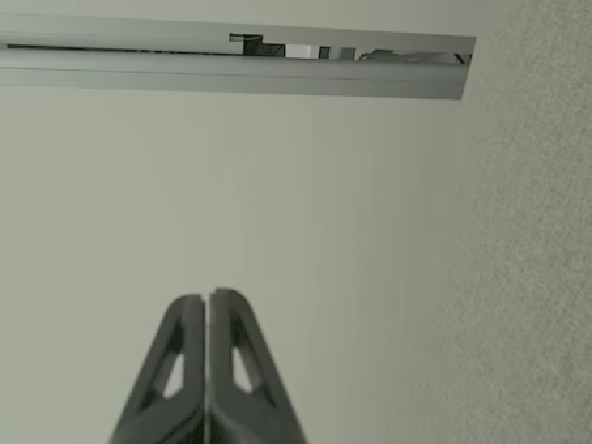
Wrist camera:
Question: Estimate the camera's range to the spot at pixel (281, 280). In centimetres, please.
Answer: 78.8

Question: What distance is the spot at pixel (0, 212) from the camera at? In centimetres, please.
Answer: 69.2

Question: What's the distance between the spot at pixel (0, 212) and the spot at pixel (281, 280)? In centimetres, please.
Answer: 33.8

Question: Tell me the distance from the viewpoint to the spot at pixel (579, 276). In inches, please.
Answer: 10.2

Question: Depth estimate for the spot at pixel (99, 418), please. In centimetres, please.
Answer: 83.6

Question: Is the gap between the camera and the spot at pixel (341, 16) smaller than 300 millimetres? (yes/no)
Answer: No.

